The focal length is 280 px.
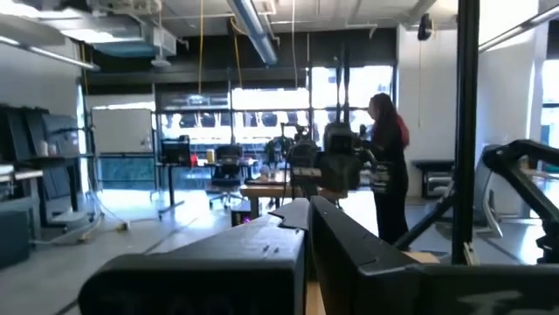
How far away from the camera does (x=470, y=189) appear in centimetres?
68.5

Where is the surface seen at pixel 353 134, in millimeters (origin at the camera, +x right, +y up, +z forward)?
(141, 51, 564)

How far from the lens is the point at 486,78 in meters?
3.832

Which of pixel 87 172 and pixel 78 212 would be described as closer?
pixel 78 212

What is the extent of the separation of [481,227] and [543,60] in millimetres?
2924

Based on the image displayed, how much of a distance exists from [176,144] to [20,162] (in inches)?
69.10

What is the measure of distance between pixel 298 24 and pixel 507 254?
4.101 meters

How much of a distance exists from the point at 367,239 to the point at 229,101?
15.846ft

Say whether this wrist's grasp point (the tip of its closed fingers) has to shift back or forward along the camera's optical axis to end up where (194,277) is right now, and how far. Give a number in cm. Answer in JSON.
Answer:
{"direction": "back", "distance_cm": 7.5}

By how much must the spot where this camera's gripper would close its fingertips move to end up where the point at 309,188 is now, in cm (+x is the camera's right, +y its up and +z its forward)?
(4.2, -3.5, 43.2)

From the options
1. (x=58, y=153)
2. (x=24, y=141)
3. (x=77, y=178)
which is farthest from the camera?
(x=77, y=178)

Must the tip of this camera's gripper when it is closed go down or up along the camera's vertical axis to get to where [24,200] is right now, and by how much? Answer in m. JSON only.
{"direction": "down", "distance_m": 0.400}

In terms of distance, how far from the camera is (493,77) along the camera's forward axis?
3786 millimetres

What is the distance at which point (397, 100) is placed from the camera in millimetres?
4537

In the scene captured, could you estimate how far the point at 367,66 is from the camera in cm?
477.1

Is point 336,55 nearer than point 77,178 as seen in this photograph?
No

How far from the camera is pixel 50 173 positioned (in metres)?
3.556

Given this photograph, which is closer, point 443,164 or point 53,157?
point 53,157

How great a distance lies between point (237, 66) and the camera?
4.745 meters

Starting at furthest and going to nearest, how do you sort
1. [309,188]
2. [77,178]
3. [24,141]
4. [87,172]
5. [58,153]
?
1. [87,172]
2. [77,178]
3. [58,153]
4. [24,141]
5. [309,188]

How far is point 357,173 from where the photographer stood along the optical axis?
0.498 m

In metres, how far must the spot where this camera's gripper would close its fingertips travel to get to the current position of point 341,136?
0.472

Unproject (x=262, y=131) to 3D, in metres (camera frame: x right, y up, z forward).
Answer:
(-0.331, 0.472, 4.698)

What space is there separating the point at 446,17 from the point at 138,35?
4.610 metres

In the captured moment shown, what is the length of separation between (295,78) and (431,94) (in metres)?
2.170

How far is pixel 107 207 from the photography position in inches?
166.30

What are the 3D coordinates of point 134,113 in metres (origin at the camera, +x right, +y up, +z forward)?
(-2.465, 0.782, 4.700)
